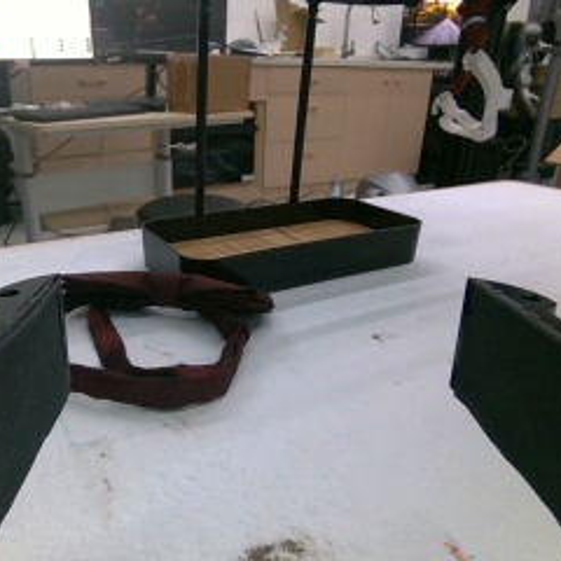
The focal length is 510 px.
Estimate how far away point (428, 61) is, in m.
2.97
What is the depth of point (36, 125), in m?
1.35
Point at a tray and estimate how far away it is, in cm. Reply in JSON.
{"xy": [356, 248], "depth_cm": 35.5}
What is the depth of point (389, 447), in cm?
19.7
